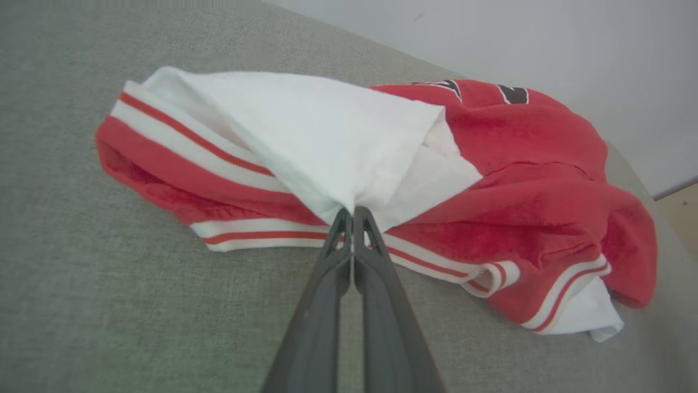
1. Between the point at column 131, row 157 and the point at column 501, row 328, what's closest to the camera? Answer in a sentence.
In this photo, of the point at column 131, row 157 and the point at column 501, row 328, the one closer to the camera is the point at column 131, row 157.
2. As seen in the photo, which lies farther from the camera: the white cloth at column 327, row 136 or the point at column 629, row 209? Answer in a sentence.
Between the white cloth at column 327, row 136 and the point at column 629, row 209, the object deeper in the scene is the point at column 629, row 209.
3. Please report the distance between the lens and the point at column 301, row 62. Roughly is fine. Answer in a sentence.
The distance between the lens and the point at column 301, row 62 is 22 centimetres.
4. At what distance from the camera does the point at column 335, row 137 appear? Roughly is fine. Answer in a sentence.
The point at column 335, row 137 is at a depth of 12 centimetres.
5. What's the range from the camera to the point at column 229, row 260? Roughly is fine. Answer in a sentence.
The z-distance from the camera to the point at column 229, row 260 is 13 centimetres.
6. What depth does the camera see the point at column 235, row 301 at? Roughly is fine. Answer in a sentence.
The point at column 235, row 301 is at a depth of 12 centimetres.
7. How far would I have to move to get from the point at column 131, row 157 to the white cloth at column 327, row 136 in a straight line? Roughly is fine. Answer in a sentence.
The white cloth at column 327, row 136 lies at a distance from the point at column 131, row 157 of about 8 centimetres.
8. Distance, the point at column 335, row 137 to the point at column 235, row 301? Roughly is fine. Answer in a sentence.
distance from the point at column 335, row 137 to the point at column 235, row 301 is roughly 9 centimetres
